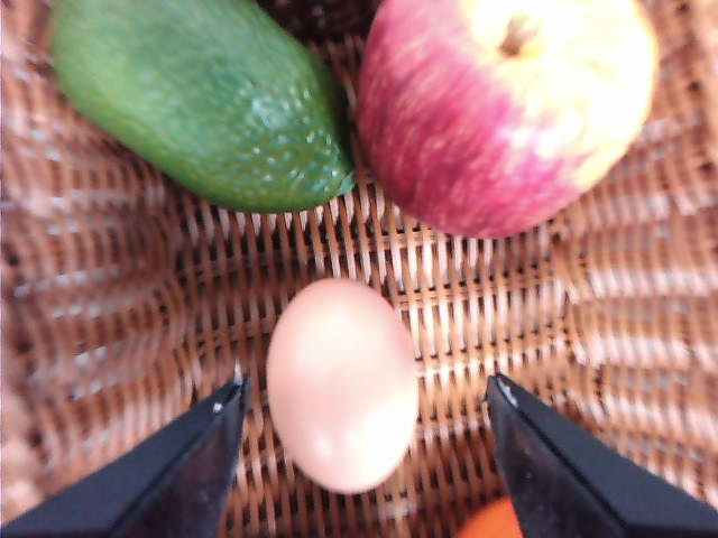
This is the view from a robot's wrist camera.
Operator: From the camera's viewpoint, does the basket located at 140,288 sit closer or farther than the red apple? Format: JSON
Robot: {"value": "farther"}
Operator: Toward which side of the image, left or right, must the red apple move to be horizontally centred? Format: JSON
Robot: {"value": "left"}
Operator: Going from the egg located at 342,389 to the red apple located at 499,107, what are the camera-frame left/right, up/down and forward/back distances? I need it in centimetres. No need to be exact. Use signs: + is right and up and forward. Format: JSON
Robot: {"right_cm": 3, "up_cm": 6, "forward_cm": -3}
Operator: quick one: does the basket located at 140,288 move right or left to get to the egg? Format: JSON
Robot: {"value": "right"}
